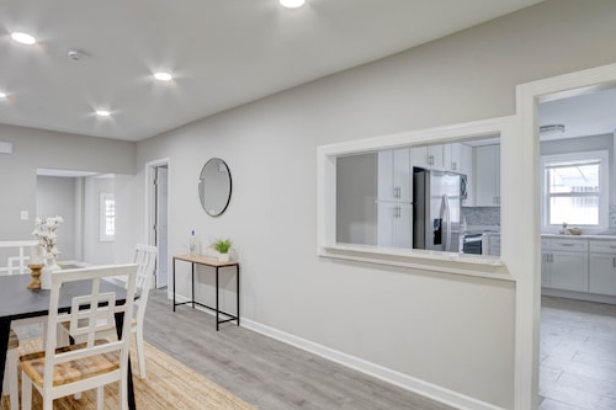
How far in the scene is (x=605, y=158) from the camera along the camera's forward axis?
5824 mm

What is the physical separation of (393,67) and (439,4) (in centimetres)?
68

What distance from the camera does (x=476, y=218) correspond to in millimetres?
6899

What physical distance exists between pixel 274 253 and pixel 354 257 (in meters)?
1.03

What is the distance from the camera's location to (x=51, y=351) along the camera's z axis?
5.63 feet

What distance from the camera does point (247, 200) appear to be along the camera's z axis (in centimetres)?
418

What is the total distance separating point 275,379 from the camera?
9.27 ft

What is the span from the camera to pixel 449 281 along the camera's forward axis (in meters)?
2.57

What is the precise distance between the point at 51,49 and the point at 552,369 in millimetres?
4577

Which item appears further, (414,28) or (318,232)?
(318,232)

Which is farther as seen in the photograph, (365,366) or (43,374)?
(365,366)

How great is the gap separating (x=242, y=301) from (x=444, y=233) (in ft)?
8.21

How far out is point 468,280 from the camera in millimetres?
2475

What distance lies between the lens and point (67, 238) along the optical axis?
9.14 meters

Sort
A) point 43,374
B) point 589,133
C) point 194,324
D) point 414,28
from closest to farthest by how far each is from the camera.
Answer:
point 43,374, point 414,28, point 194,324, point 589,133

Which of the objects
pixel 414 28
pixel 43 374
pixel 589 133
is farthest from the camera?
pixel 589 133

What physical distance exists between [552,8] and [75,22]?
2.81 meters

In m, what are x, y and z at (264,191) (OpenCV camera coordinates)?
(-0.46, -0.14, 3.97)

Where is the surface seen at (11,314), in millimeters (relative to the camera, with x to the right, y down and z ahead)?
(-1500, 555, 1851)

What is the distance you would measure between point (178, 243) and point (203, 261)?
1.32 meters

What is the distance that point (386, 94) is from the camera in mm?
2938

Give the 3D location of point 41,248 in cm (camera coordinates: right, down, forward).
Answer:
(-185, 30, 256)

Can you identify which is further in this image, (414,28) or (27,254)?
(27,254)
